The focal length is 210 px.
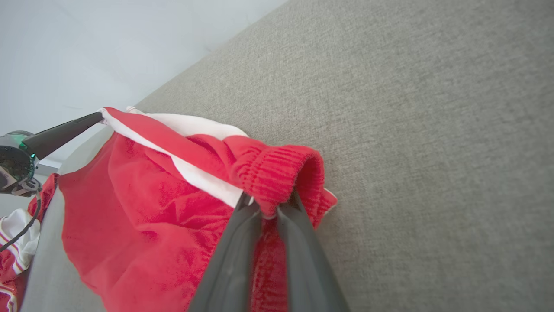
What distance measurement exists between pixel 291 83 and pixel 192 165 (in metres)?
0.086

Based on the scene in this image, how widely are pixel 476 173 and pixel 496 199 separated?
11 millimetres

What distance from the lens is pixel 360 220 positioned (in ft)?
0.306

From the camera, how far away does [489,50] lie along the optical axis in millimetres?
91

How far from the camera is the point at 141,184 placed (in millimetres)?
155

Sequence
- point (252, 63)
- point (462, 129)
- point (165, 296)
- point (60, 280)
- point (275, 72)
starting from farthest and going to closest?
point (60, 280)
point (252, 63)
point (275, 72)
point (165, 296)
point (462, 129)

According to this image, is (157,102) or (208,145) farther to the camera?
(157,102)

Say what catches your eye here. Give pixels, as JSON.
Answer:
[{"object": "ribbed band", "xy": [277, 173]}]

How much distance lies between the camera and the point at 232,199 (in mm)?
112

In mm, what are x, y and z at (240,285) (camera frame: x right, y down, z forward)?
(-9, 34, 55)

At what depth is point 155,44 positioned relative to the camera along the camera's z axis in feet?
1.302

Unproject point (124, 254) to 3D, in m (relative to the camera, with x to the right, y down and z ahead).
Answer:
(-0.106, 0.069, 0.145)

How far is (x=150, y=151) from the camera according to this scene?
16.3 cm

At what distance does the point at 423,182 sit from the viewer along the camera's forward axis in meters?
0.086

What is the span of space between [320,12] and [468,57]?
0.374 ft

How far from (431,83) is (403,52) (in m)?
0.026

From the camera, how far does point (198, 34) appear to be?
38.3 cm

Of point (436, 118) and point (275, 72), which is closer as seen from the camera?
point (436, 118)
